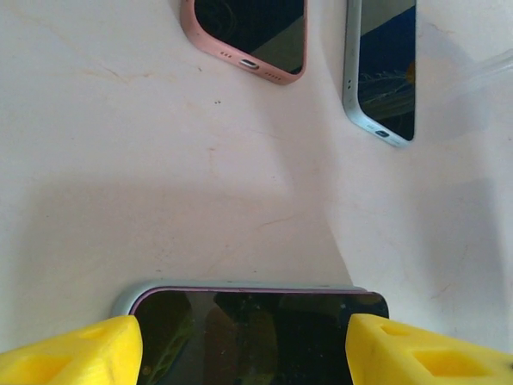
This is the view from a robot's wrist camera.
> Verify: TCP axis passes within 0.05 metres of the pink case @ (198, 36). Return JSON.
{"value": false}
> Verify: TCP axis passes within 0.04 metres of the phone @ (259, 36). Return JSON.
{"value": false}
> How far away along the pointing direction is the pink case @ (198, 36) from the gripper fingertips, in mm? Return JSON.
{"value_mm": 106}
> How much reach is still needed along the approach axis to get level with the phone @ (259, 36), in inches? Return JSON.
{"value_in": 4.9}
